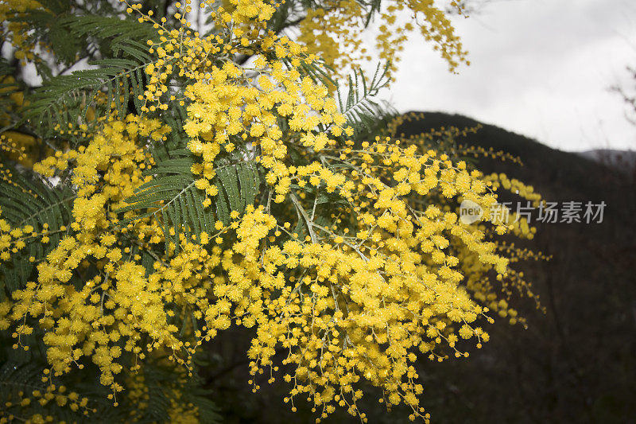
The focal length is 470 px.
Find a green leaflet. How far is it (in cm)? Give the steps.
Location: (189, 198)
Edges: (116, 211), (259, 185)
Apparent size = sqrt((259 - 116)^2 + (211 - 185)^2) = 145 px
Actual size ≈ 8.0 cm
Depth = focal length * actual size / apparent size = 470 * 8.0 / 145 = 25.9 cm
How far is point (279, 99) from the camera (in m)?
0.257
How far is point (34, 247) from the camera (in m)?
0.280
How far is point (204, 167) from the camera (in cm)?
26.0
